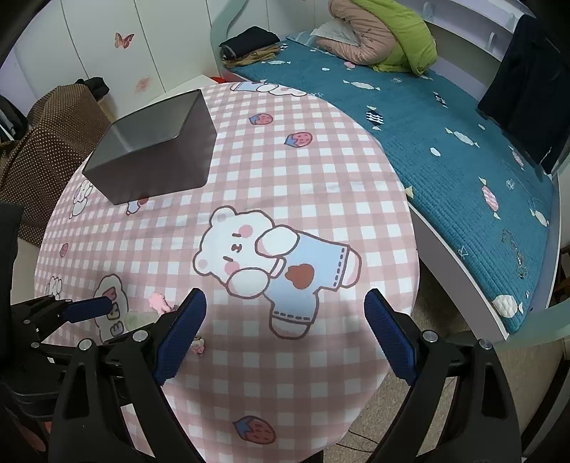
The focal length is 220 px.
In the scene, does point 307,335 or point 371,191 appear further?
point 371,191

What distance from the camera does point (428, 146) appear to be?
58.4 cm

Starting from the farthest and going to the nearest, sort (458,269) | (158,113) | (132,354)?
1. (458,269)
2. (158,113)
3. (132,354)

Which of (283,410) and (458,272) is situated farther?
(458,272)

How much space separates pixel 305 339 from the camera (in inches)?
5.60

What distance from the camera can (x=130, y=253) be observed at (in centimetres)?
18.5

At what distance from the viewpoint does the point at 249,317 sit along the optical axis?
15.2cm

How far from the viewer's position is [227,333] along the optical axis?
0.486 feet

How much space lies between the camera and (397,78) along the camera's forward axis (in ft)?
2.735

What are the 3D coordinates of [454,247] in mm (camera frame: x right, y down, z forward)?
(439, 41, 444)

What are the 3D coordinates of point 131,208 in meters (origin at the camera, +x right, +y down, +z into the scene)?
(-0.178, -0.028, 0.212)

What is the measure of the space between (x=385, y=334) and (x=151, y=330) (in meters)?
0.101

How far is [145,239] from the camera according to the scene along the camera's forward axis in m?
0.190

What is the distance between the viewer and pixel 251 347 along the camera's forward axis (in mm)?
142

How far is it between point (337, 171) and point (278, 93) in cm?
17.7

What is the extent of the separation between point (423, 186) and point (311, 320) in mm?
549

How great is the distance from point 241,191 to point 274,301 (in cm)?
10.7

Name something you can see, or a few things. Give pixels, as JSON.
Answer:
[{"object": "dotted brown fabric", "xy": [53, 142]}]
